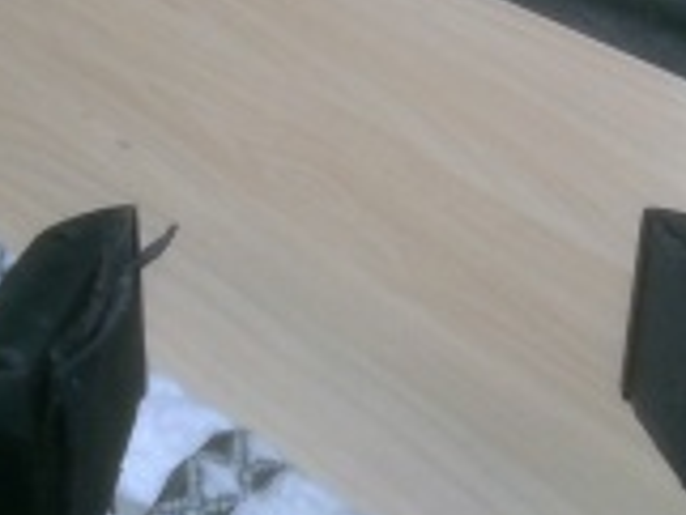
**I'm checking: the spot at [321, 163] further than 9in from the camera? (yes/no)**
yes

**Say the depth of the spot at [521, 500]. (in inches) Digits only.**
13.4

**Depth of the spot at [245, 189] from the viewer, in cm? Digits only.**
43.8

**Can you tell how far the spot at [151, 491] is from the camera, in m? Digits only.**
0.141

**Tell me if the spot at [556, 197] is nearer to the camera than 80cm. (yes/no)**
yes

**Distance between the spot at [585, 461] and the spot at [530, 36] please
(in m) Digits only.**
0.241

